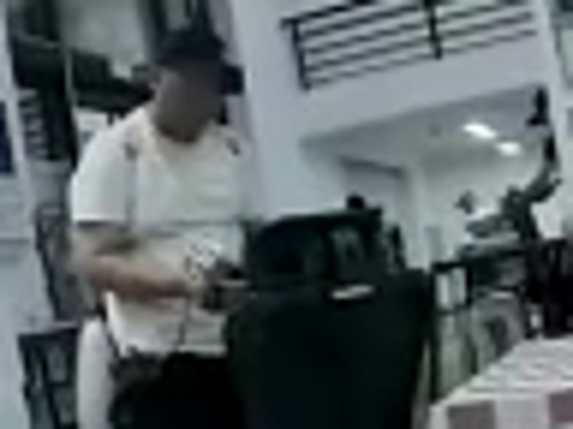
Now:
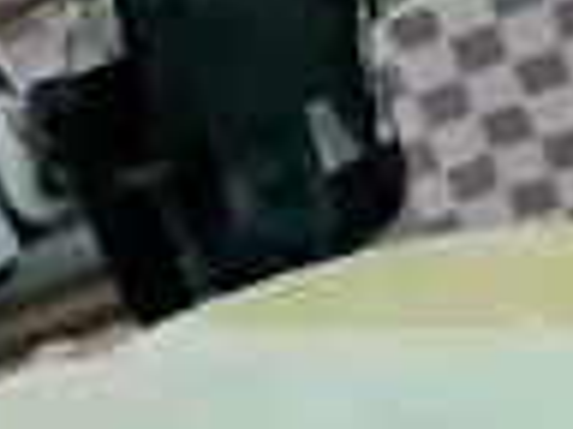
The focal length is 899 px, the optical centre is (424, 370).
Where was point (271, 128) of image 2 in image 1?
out of view
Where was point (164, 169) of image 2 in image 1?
out of view
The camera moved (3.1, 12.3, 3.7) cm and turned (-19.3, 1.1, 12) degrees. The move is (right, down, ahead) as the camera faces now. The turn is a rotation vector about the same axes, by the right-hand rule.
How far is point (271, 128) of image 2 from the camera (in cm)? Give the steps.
In image 1: out of view, so can't triangulate
Estimated depth ≈ 184.4 cm
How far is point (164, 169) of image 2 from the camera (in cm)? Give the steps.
In image 1: out of view, so can't triangulate
Estimated depth ≈ 198.2 cm
